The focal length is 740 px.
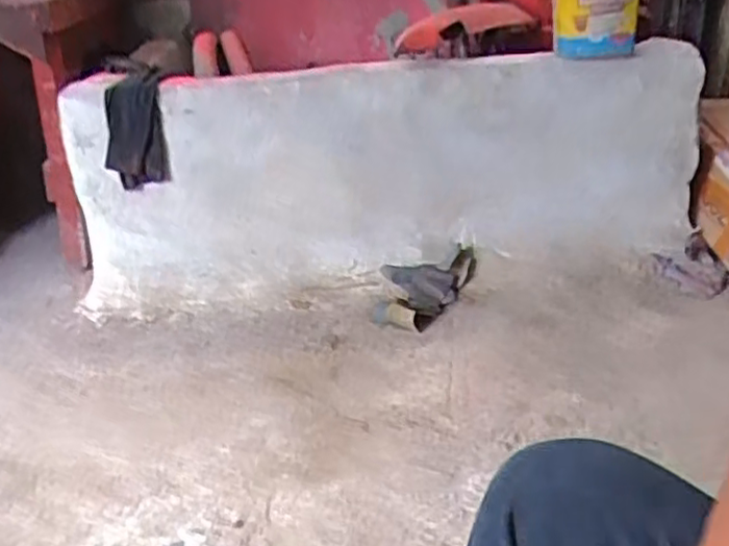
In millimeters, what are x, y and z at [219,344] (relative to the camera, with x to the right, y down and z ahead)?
(-284, 140, 1449)

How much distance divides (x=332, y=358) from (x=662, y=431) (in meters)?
0.580

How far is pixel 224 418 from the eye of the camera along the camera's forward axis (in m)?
1.232

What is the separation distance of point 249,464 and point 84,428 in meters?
0.307

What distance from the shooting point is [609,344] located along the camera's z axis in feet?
4.568

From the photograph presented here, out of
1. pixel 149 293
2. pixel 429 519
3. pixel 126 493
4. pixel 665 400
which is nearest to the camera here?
pixel 429 519

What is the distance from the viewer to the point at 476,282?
1.566 metres

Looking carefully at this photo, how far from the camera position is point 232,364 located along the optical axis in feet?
4.553

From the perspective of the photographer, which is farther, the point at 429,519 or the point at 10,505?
the point at 10,505

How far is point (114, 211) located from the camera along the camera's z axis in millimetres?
1526

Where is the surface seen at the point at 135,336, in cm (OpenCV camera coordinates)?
(-47.1, 13.0, 152.5)

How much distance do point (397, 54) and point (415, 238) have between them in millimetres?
391

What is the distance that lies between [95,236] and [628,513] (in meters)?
1.415

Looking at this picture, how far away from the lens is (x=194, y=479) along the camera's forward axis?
1.089m

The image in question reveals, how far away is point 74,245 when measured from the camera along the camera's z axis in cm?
177.9

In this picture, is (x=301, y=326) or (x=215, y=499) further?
(x=301, y=326)

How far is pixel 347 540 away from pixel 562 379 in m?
0.510

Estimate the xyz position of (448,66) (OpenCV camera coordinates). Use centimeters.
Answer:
(18.0, -44.3, 158.7)

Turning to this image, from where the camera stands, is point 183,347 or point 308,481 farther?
point 183,347

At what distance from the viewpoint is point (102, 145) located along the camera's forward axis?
4.801ft

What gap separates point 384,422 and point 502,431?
18.6 cm

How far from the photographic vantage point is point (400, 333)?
1410mm

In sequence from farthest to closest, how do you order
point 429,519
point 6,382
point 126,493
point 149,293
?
point 149,293 → point 6,382 → point 126,493 → point 429,519
